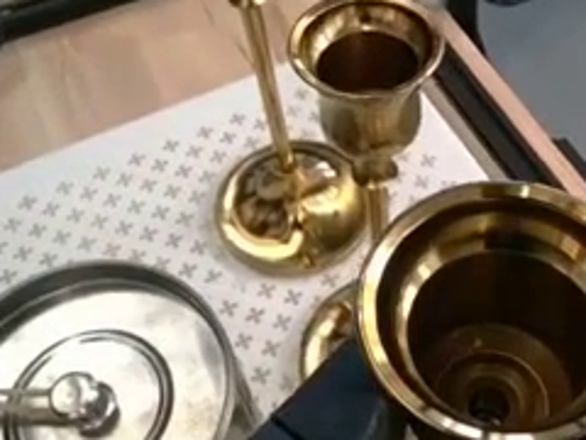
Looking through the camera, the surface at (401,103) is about 0.165 m away.
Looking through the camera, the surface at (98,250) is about 0.340 m away.
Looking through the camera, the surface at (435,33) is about 0.167 m away.
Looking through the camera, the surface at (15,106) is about 0.610 m away.
